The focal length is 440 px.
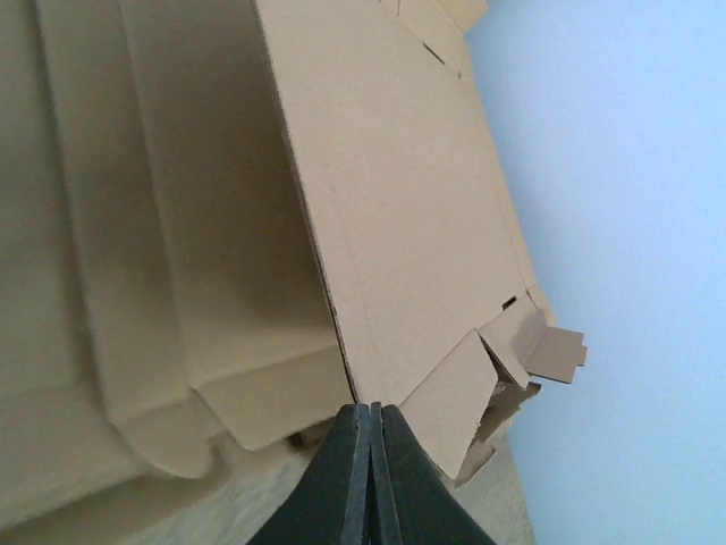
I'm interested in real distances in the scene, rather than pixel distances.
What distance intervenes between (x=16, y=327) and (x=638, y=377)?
0.44m

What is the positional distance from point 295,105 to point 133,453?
149 mm

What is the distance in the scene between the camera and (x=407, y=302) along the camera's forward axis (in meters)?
0.15

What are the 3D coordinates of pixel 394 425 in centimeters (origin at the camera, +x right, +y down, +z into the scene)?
(0.6, 2.8, 8.1)

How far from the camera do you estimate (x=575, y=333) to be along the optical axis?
0.31 metres

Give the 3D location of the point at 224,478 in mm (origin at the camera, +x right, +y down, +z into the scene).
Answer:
(-62, 94, 201)

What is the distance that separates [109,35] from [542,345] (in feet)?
0.97

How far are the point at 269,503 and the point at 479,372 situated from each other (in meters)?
0.12

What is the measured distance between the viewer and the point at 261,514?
210mm

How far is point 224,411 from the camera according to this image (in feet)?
0.67

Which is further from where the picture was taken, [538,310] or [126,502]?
[538,310]

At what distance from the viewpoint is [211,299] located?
0.21 metres

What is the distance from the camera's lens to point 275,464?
8.75 inches

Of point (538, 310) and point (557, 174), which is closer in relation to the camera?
point (538, 310)

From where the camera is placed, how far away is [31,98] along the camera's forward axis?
0.541ft

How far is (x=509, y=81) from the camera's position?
1.411 ft

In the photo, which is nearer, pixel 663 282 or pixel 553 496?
pixel 663 282

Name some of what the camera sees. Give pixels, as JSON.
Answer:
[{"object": "sheet", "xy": [397, 194]}]
